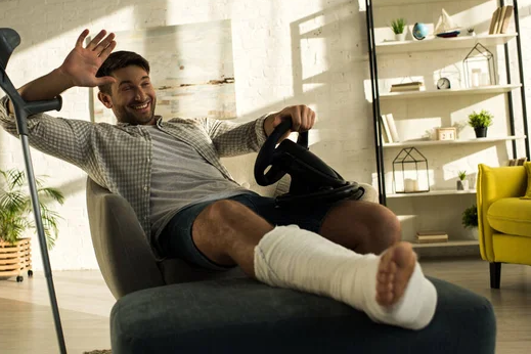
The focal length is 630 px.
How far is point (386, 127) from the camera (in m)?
4.613
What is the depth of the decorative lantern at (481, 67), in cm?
478.5
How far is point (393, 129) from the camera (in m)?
4.613
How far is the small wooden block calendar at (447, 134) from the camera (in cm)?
459.0
